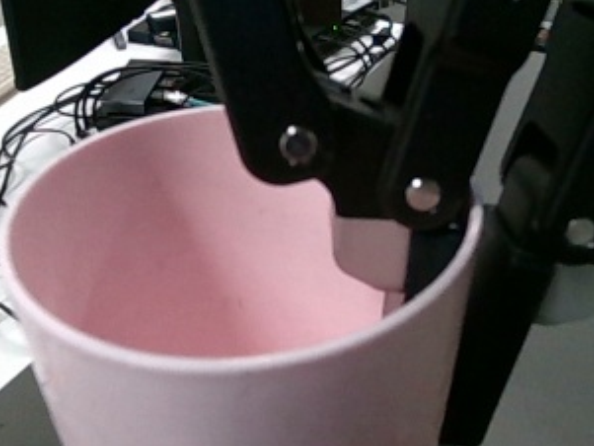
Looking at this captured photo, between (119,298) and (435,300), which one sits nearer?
(435,300)

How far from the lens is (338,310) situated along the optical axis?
0.157 m

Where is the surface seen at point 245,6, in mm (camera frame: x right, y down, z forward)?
(-7, -29, 101)

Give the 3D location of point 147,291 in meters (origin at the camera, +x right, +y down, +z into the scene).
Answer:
(-0.029, 0.013, 0.147)

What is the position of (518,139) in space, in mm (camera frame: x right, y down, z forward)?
(39, -15, 132)

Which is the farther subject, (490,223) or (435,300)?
(490,223)

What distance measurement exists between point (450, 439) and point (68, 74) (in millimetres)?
1238

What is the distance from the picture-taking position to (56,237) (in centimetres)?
12.3

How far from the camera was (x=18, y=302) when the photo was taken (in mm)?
97

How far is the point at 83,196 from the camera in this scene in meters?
0.130

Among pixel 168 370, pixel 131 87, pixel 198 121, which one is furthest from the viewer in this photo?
pixel 131 87

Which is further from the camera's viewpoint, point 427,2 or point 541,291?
point 541,291

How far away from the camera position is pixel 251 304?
16.1 cm

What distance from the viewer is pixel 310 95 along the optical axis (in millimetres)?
108

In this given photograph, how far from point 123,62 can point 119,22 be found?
276 mm

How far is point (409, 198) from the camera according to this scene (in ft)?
0.373

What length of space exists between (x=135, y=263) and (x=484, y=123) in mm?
70

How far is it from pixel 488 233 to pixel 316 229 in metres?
0.035

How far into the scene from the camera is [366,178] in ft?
0.379

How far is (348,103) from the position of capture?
112mm

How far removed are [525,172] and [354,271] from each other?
0.108 feet

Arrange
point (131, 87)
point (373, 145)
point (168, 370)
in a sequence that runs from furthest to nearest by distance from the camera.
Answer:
point (131, 87), point (373, 145), point (168, 370)
